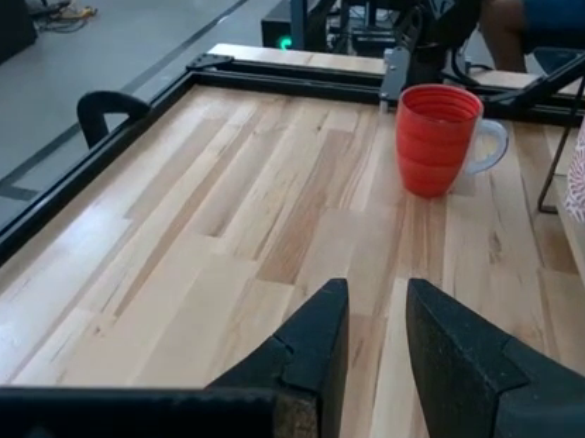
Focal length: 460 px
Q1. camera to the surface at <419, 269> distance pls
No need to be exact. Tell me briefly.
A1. It's 0.43 m away.

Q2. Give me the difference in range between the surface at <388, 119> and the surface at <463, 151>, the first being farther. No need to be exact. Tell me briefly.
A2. I'd say 0.20 m.

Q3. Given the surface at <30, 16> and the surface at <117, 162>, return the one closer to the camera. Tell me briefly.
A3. Looks like the surface at <117, 162>.

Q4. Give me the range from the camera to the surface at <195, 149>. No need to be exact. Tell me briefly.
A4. It's about 0.61 m away.

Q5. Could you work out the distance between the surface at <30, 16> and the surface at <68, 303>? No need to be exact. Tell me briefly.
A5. 4.05 m

